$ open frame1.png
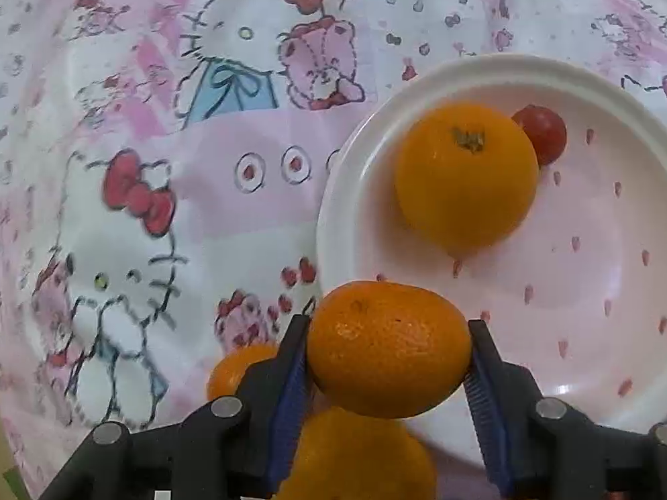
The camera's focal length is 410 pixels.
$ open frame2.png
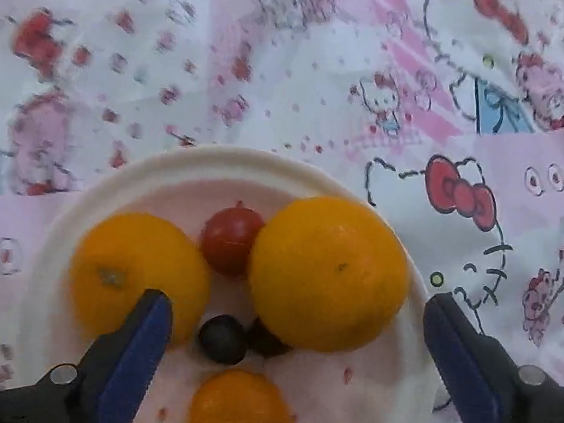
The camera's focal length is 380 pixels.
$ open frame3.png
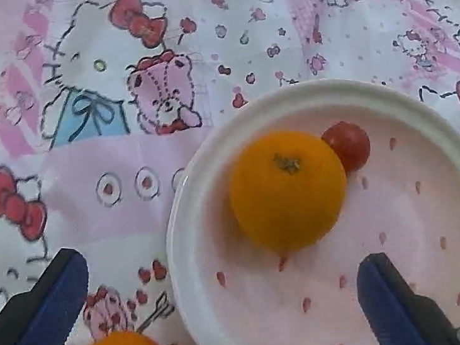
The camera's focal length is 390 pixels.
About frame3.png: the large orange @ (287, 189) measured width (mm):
62
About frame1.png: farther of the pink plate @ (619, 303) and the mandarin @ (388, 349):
pink plate
